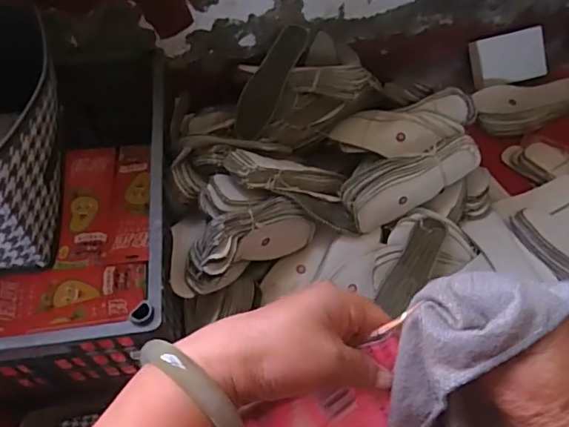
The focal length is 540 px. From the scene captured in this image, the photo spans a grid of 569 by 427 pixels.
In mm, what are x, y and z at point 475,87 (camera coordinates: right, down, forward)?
(428, -283, 1206)

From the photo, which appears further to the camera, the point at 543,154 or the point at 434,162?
the point at 543,154

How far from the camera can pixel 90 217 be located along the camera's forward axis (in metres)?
0.911

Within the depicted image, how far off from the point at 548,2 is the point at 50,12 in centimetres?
101.1

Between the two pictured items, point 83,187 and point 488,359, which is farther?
point 83,187

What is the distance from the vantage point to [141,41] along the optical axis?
89.5 centimetres

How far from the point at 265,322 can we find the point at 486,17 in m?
1.062

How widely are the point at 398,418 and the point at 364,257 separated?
20.77 inches

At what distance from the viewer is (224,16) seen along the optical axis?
0.928 metres

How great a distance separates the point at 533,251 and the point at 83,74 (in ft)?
2.670

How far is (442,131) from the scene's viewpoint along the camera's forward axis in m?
0.928

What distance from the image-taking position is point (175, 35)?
0.923 m

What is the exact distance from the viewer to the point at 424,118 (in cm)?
93.3

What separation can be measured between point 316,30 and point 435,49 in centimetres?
31.5

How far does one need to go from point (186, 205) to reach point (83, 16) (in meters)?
0.332

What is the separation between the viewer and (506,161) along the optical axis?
41.69 inches

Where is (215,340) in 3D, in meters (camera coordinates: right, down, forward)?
(-0.037, 0.070, 0.294)

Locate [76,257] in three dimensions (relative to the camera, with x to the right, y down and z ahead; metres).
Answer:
(-0.335, 0.071, 0.867)

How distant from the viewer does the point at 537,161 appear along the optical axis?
1020 millimetres

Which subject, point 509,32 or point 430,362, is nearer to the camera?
point 430,362

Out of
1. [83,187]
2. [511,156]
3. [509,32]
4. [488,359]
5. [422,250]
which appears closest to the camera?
[488,359]

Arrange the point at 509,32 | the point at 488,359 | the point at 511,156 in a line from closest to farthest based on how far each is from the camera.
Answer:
the point at 488,359 < the point at 511,156 < the point at 509,32

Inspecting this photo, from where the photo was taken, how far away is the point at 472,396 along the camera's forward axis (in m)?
0.325
